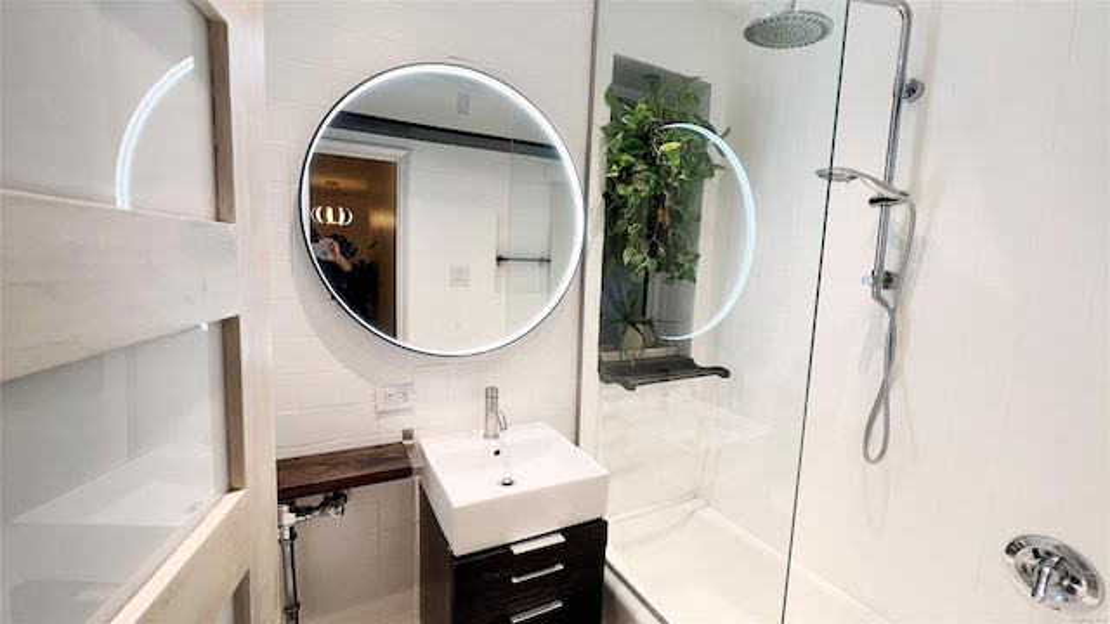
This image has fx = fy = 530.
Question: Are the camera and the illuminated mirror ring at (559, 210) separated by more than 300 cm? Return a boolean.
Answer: False

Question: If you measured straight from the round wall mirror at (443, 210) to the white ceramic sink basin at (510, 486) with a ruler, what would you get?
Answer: 63.0 cm.

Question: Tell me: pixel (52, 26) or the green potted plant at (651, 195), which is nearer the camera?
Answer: Pixel (52, 26).

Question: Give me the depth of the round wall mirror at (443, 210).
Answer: 121.0 cm.

